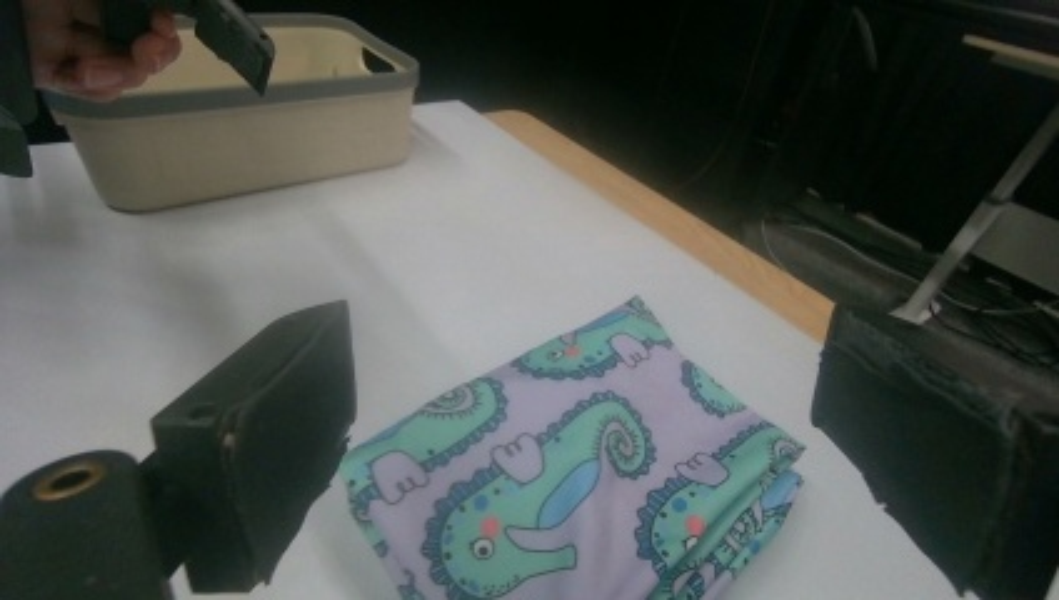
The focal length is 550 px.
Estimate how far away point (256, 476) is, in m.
0.063
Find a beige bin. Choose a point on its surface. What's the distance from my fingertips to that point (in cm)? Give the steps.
Where the fingertips would meet: pixel (571, 331), depth: about 11.2 cm
Beige bin: pixel (188, 143), depth: about 38.3 cm
Ahead = object depth - fingertip depth = 38.3 - 11.2 = 27.1 cm
Right of the fingertips: about -25.0 cm
Down from the fingertips: about -11.7 cm
Distance = sqrt(ahead^2 + right^2 + down^2) = sqrt(27.1^2 + (-25.0)^2 + (-11.7)^2) = 38.7 cm
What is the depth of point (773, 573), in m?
0.248
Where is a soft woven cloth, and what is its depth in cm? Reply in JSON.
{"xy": [585, 478], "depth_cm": 22.8}
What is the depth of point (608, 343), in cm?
29.5
